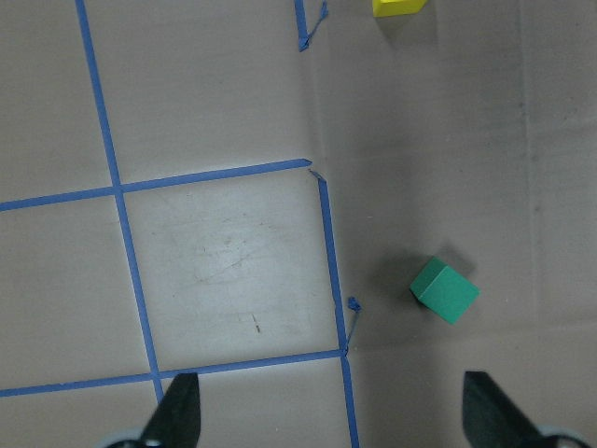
spatial distance point <7, 357> to point <437, 54> (cm)	63
point <155, 385> distance to camera (cm)	55
point <369, 34> z distance from camera (cm)	48
point <437, 54> camera distance (cm)	48
point <7, 357> depth from viewpoint (cm)	55
point <155, 385> / point <350, 29> distance (cm)	49
depth to point <340, 398> (cm)	55
